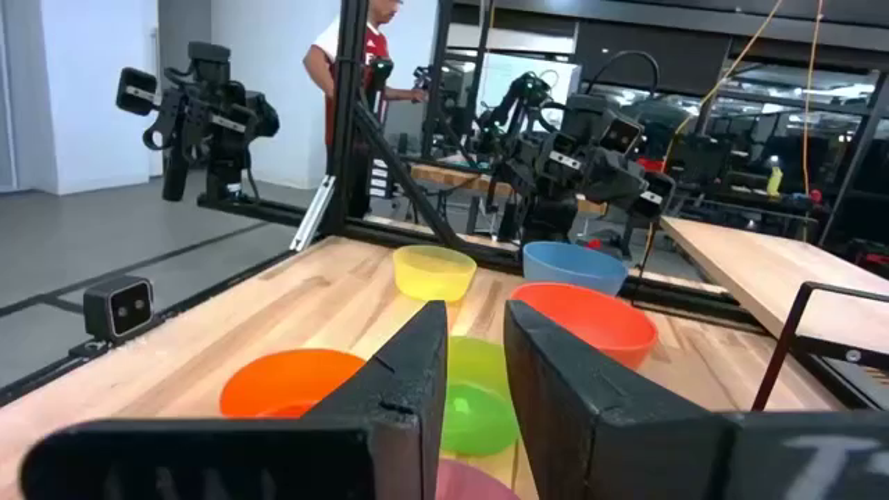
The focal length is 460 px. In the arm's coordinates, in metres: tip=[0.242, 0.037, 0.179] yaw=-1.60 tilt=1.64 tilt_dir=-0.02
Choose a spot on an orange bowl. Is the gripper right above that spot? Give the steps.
Orange bowl: pixel (279, 386)
Spot straight below the gripper: below the image
Gap right in the image ≈ -0.111 m
Gap up in the image ≈ 0.212 m
Image right, in the arm's axes = (cos(yaw), sin(yaw)) = (cos(-1.60), sin(-1.60)) = (-0.029, -1.000)
Image up, in the arm's axes = (-sin(yaw), cos(yaw)) = (1.000, -0.029)
Move = gap right × image right + gap up × image up = -0.111 × (-0.029, -1.000) + 0.212 × (1.000, -0.029) = (0.215, 0.105) m
New position = tip + move = (0.242, 0.037) + (0.215, 0.105) = (0.457, 0.142) m
Length of the move = √(0.215² + 0.105²) = 0.239 m
Lined up (within 0.02 m)? 0.239 ≥ 0.02, so no
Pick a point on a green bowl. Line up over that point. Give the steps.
Green bowl: pixel (479, 432)
Spot straight below the gripper: below the image
Gap right in the image ≈ 0.053 m
Gap up in the image ≈ 0.212 m
Image right, in the arm's axes = (cos(yaw), sin(yaw)) = (cos(-1.60), sin(-1.60)) = (-0.029, -1.000)
Image up, in the arm's axes = (-sin(yaw), cos(yaw)) = (1.000, -0.029)
Move = gap right × image right + gap up × image up = 0.053 × (-0.029, -1.000) + 0.212 × (1.000, -0.029) = (0.210, -0.059) m
New position = tip + move = (0.242, 0.037) + (0.210, -0.059) = (0.452, -0.022) m
Length of the move = √(0.210² + (-0.059)²) = 0.218 m
Lined up already (within 0.02 m)? 0.218 ≥ 0.02, so no
